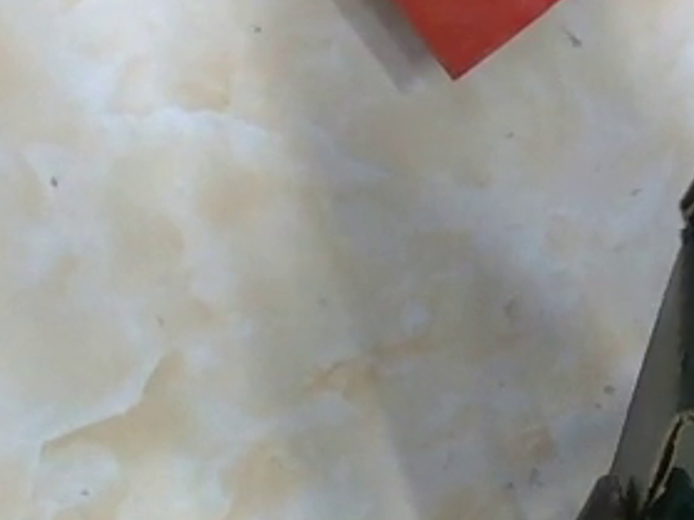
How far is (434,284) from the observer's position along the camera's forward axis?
239 mm

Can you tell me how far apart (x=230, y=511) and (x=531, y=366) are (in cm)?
7.2

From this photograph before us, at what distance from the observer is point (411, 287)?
0.238 metres

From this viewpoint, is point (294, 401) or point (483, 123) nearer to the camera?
point (294, 401)

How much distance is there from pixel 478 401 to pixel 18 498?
0.298 feet

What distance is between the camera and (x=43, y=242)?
0.216 m

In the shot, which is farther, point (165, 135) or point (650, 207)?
point (650, 207)

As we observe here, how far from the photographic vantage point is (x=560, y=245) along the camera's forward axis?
0.250 meters

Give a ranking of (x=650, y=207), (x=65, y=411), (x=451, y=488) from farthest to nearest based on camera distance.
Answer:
(x=650, y=207)
(x=451, y=488)
(x=65, y=411)

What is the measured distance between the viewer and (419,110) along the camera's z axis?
0.243 meters

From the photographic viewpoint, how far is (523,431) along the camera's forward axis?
242 millimetres

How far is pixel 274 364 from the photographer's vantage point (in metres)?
0.226

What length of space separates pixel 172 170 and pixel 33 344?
4.1cm

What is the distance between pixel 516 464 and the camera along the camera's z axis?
0.788 feet

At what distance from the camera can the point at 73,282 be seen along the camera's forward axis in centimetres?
21.7

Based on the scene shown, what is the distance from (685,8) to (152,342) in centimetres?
15.4

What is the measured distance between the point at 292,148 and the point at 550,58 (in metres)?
0.067

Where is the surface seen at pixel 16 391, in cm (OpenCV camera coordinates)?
(-5.7, 2.4, 21.2)

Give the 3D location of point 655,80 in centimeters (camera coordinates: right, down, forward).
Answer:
(7.6, -4.6, 26.5)

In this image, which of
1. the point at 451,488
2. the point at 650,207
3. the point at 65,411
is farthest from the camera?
the point at 650,207

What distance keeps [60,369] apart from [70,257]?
2.1cm

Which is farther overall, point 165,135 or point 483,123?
point 483,123

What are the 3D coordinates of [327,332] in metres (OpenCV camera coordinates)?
(-0.003, 0.015, 0.231)
